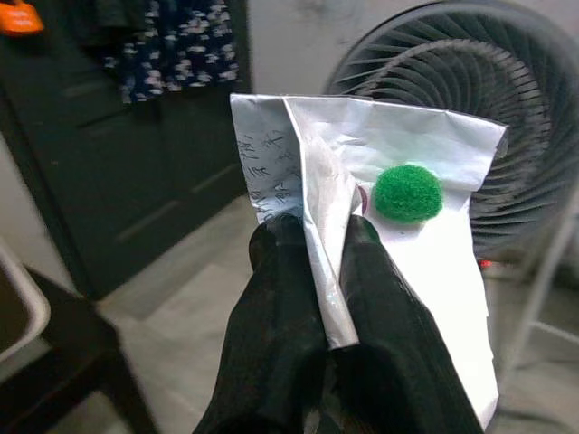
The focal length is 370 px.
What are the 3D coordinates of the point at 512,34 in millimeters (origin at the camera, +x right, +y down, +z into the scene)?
(200, -161, 327)

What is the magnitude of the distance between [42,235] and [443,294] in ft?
3.266

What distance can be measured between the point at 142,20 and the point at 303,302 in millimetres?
967

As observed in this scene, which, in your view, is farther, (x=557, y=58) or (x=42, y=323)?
(x=42, y=323)

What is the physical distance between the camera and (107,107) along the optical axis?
928 mm

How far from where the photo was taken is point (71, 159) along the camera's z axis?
89.0 centimetres

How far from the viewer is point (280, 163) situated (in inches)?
3.59

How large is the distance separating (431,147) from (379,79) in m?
0.293

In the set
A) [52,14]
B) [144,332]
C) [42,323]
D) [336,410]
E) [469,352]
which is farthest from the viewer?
[144,332]

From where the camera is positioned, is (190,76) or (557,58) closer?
(557,58)

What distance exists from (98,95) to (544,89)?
92.0 centimetres

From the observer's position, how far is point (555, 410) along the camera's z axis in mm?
813

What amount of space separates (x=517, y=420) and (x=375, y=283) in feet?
3.220

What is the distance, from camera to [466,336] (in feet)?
0.372

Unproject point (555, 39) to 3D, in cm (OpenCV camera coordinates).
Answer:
(23.0, -15.1, 31.6)

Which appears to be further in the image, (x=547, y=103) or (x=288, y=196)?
(x=547, y=103)

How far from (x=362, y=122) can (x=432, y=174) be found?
3.0cm

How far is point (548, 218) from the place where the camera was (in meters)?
0.366

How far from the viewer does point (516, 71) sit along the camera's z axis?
0.339m

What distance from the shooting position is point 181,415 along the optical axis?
31.77 inches

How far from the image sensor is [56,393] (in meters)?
0.436

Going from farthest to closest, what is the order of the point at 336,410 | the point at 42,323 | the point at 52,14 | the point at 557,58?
the point at 52,14, the point at 42,323, the point at 557,58, the point at 336,410

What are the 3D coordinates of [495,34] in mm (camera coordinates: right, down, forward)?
(188, -163, 333)
